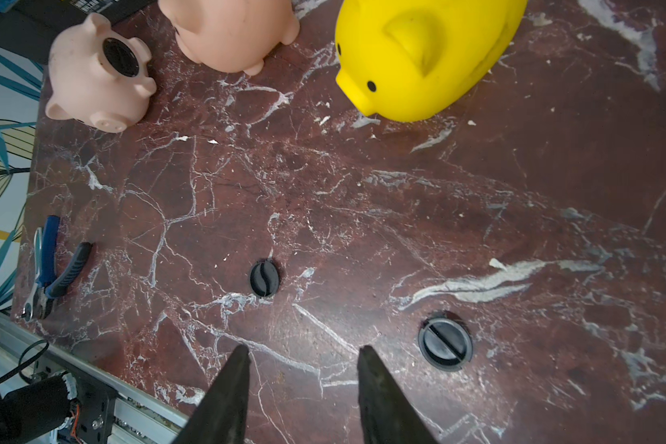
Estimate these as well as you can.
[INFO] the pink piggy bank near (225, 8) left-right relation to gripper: left
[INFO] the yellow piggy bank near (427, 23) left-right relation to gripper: right
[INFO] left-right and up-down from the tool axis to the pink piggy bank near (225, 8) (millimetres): 63 to the left and 123 up
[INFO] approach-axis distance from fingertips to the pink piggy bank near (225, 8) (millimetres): 201
